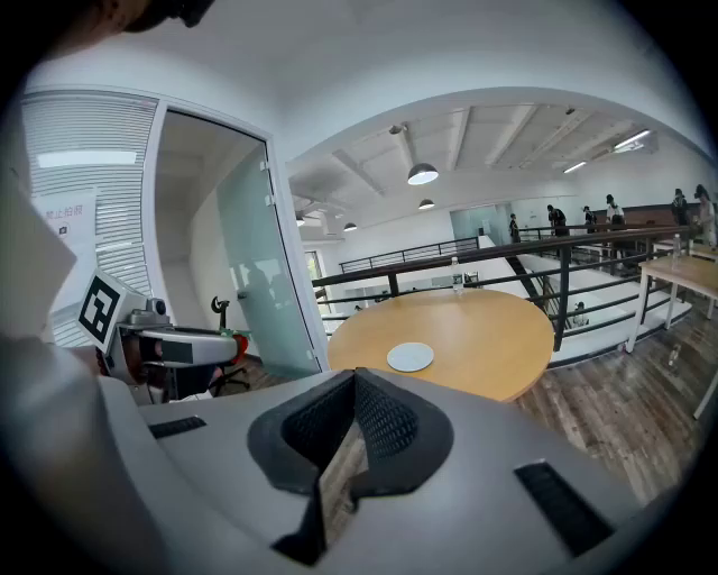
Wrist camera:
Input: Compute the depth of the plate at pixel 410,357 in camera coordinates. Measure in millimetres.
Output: 519 mm
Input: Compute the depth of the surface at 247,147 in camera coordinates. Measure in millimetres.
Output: 1287 mm
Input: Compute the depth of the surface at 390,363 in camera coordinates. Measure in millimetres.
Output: 518 mm
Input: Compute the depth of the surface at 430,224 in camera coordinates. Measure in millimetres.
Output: 5193 mm
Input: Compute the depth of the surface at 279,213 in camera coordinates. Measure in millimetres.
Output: 1386 mm
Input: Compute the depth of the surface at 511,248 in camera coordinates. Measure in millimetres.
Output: 815 mm
